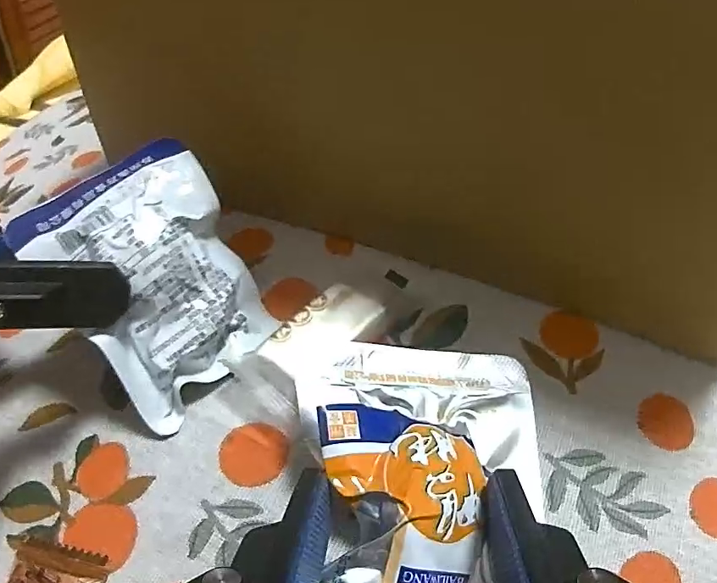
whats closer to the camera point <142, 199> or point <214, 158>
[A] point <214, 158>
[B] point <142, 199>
[B] point <142, 199>
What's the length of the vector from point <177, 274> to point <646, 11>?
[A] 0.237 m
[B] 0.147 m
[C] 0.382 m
[B] 0.147 m
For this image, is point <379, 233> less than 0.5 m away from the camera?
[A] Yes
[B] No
[A] Yes
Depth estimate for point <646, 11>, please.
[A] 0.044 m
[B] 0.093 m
[B] 0.093 m
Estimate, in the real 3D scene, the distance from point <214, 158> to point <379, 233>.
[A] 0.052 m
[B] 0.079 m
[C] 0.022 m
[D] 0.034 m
[B] 0.079 m
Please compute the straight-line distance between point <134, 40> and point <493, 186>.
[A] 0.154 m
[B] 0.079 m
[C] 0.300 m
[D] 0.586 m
[A] 0.154 m
